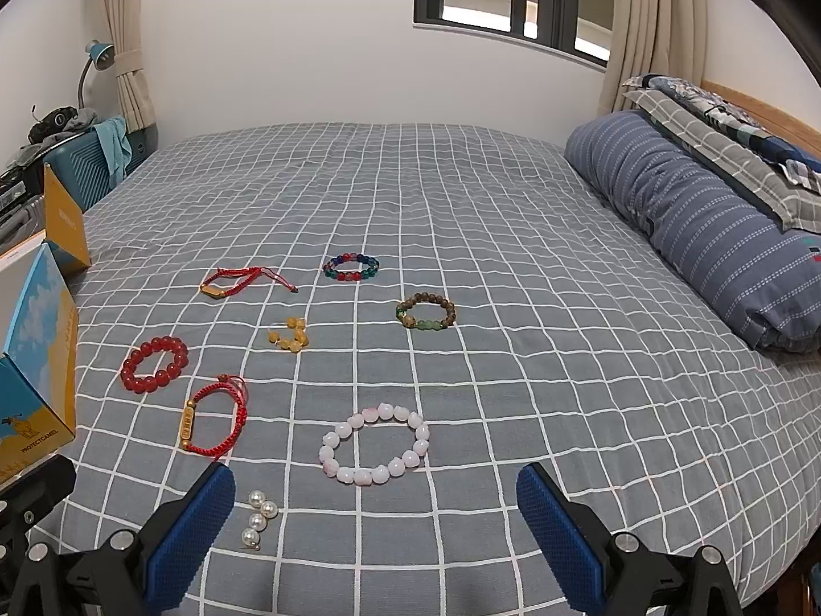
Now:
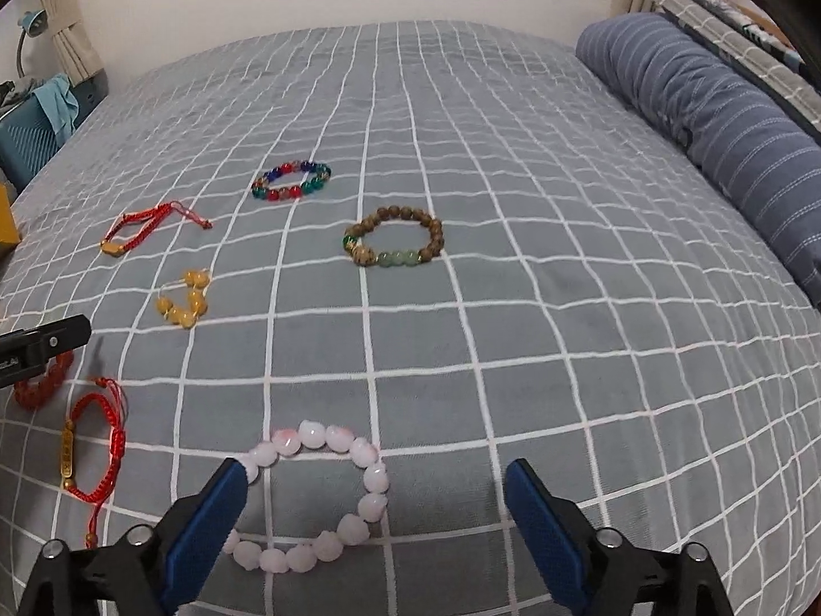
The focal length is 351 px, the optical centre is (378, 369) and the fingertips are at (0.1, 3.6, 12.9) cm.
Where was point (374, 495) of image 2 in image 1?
[422, 441]
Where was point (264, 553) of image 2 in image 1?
[356, 473]
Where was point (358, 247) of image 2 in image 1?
[405, 317]
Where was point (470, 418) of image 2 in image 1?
[472, 408]
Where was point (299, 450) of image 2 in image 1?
[377, 420]
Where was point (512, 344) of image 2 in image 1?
[495, 373]
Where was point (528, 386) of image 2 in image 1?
[505, 395]
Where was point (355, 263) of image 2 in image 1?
[403, 325]
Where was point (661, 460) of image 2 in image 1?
[592, 439]
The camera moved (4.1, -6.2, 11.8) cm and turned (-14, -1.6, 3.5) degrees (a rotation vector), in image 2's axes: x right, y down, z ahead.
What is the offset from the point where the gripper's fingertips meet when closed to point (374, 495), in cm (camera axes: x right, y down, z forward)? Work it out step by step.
Match in image 1: (422, 441)
Lens distortion: small
Without the rotation = (422, 441) rotated by (14, 1.6, -3.5) degrees = (433, 351)
Parallax in y = 351 - 495 = -144 px
Pixels from centre = 351 - 369 = -18 px
Depth = (focal length · move down - pixels from centre · move ahead) / parallax = (351 · (-6.2) - (-18) · 11.8) / (-144) = (-2176.2 - (-212.4)) / (-144) = -1963.8 / (-144) = 13.6 cm
Right of the camera ≈ -0.2 cm
Down from the camera ≈ 5.2 cm
Offset = (right, down, depth) - fingertips = (-0.2, 5.2, 13.6) - (0.1, 3.6, 12.9) = (-0.3, 1.6, 0.7) cm
Between the fingers? maybe
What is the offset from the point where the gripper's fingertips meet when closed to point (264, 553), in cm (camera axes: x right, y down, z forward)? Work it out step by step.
Match in image 1: (356, 473)
Lens distortion: too large to triangulate
Depth ≈ 12.4 cm
Right of the camera ≈ -4.7 cm
Down from the camera ≈ 7.5 cm
Offset = (right, down, depth) - fingertips = (-4.7, 7.5, 12.4) - (0.1, 3.6, 12.9) = (-4.8, 3.9, -0.5) cm
Between the fingers? no
